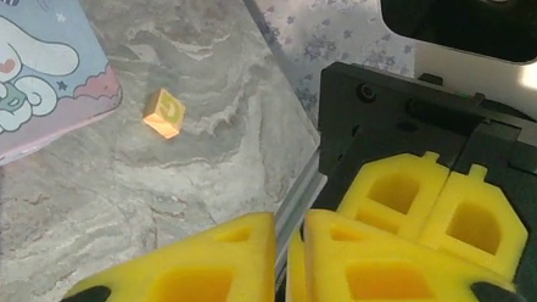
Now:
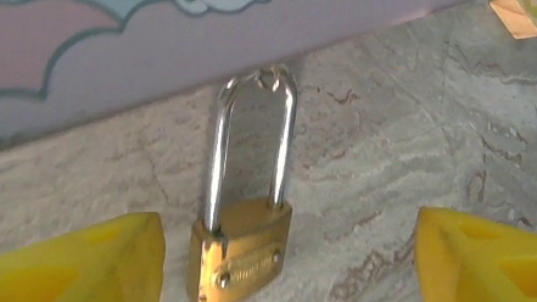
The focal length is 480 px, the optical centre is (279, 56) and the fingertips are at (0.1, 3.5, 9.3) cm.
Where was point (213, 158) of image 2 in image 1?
out of view
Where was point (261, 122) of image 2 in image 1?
out of view
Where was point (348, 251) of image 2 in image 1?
[54, 299]
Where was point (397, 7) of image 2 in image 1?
[24, 140]
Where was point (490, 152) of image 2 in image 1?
[158, 215]
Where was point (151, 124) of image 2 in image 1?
out of view
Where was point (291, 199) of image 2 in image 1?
[2, 271]
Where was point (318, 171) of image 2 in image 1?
[22, 251]
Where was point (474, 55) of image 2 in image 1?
[135, 155]
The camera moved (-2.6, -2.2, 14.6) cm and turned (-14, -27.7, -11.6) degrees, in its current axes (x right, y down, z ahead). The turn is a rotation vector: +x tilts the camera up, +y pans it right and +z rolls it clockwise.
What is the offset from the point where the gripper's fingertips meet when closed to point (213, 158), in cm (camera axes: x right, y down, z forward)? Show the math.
Same point in image 1: out of view, so can't triangulate
Depth ≈ 12.3 cm
Right of the camera = (x − centre x) × depth / focal length = (213 − 279) × 12.3 / 480 = -1.7 cm
Down from the camera = (y − centre y) × depth / focal length = (158 − 56) × 12.3 / 480 = 2.6 cm
From the fingertips = (right, down, depth) − fingertips = (-1.7, 2.6, 12.3) − (0.1, 3.5, 9.3) = (-1.8, -0.9, 3.0) cm
If I closed now, would that point be between the fingertips? no
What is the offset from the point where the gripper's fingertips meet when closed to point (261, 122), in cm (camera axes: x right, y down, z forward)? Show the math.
Same point in image 1: out of view, so can't triangulate
Depth ≈ 16.2 cm
Right of the camera = (x − centre x) × depth / focal length = (261 − 279) × 16.2 / 480 = -0.6 cm
Down from the camera = (y − centre y) × depth / focal length = (122 − 56) × 16.2 / 480 = 2.2 cm
From the fingertips = (right, down, depth) − fingertips = (-0.6, 2.2, 16.2) − (0.1, 3.5, 9.3) = (-0.7, -1.3, 6.9) cm
If I closed now, would that point be between the fingertips? no
